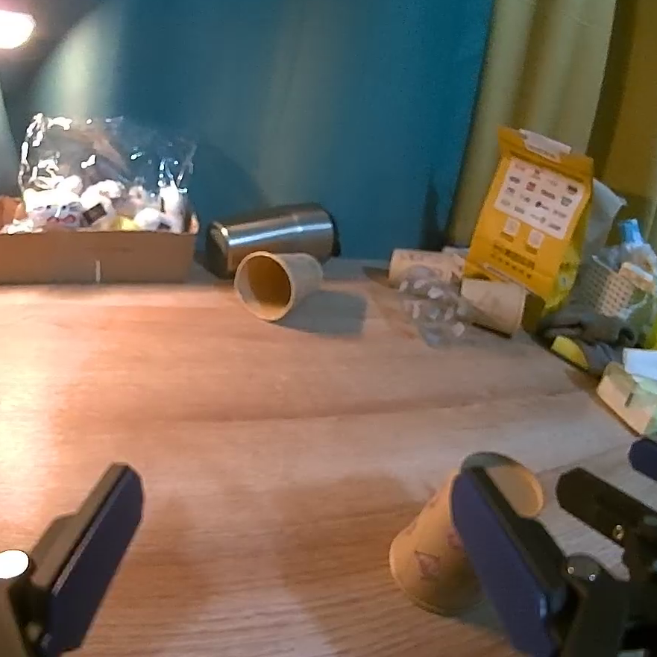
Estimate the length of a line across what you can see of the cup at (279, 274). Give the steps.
Actual size ~ 8.6 cm
Edges: (244, 303), (306, 254)
Size in the image = sqrt((306 - 244)**2 + (303 - 254)**2) = 79 px
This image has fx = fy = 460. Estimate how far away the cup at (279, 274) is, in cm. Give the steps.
Distance = focal length * actual size / size in the image = 460 * 8.6 / 79 = 50.1 cm
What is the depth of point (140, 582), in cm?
21.6
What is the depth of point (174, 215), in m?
0.515
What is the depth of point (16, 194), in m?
0.472
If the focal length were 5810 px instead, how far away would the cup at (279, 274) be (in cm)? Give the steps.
Distance = focal length * actual size / size in the image = 5810 * 8.6 / 79 = 632.5 cm
